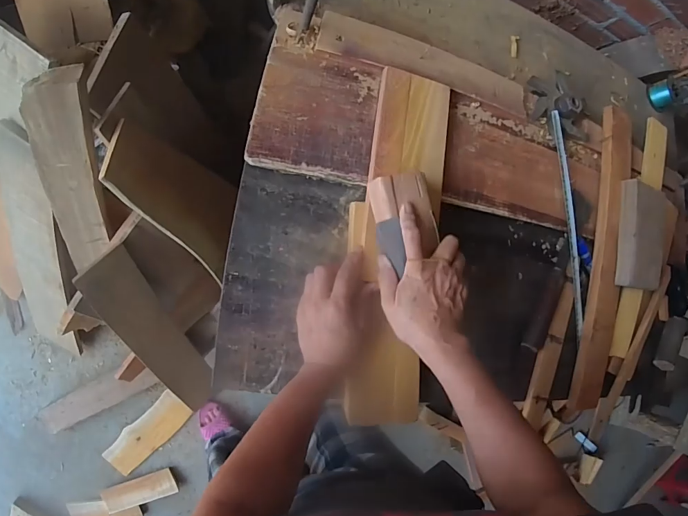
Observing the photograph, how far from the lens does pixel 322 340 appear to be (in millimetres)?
479

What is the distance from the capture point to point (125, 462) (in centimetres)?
109.2

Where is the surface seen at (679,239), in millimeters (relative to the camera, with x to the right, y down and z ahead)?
(730, -49, 723)

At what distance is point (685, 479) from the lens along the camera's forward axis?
4.993ft

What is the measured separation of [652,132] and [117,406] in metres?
1.521

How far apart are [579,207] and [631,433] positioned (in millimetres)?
1687

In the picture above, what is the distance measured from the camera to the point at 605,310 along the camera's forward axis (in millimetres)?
602

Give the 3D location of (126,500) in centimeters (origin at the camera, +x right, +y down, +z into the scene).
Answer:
(-71.2, 74.2, 105.7)

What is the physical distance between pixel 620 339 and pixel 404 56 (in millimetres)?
595

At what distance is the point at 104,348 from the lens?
1.106 metres

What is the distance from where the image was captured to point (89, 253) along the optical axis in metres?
0.772

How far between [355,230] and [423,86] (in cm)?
21.4

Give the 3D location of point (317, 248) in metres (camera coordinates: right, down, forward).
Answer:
(-0.032, -0.011, 0.527)

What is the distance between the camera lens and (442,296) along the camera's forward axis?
1.436 feet

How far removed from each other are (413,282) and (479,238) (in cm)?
20.7

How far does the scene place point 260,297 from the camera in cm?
50.1

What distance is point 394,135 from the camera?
520 mm

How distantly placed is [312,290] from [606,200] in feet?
1.663
